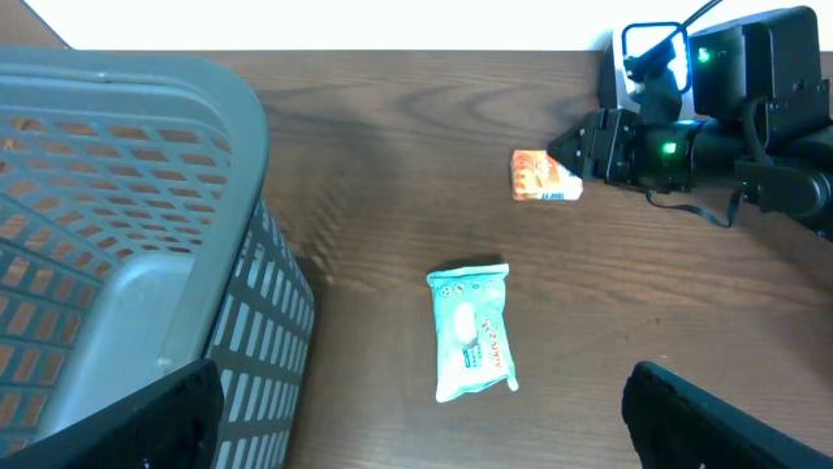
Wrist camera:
the wipes pack separation from fingertips = 31.3 cm
